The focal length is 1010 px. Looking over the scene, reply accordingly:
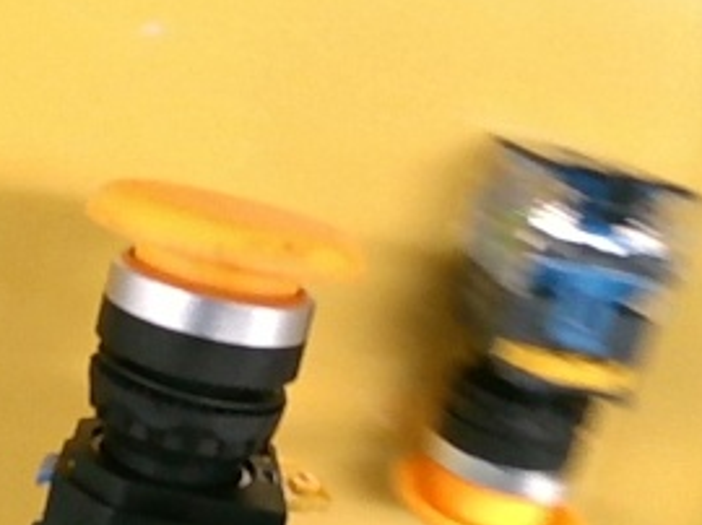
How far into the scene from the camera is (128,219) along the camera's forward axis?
0.14 m

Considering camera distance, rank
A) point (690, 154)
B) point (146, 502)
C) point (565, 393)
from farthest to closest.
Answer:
point (690, 154), point (565, 393), point (146, 502)

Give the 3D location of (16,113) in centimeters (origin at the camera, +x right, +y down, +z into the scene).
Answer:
(-6.9, -3.1, 20.0)

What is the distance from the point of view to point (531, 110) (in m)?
0.22

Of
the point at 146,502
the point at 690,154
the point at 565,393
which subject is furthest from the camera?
the point at 690,154

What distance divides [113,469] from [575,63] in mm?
133

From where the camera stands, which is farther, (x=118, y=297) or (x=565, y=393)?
(x=565, y=393)

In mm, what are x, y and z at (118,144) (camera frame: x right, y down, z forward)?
(-48, -25, 205)

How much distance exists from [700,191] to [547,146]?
36mm

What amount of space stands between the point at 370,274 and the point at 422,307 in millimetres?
14

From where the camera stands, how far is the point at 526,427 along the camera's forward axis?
20.2 cm

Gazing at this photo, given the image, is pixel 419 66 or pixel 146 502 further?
pixel 419 66

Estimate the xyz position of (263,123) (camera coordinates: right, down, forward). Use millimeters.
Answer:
(-19, -29, 210)

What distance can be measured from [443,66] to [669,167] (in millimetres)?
54

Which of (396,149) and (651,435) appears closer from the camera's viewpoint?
(396,149)

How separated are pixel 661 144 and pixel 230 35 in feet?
0.31

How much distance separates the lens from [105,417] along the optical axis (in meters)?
0.14

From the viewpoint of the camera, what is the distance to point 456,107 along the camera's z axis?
0.22m

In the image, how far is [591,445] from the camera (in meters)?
0.24

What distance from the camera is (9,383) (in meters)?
0.21

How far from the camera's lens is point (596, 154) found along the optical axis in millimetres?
224

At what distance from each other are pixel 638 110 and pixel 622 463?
8.2 cm

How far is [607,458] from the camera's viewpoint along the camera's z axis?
0.803ft
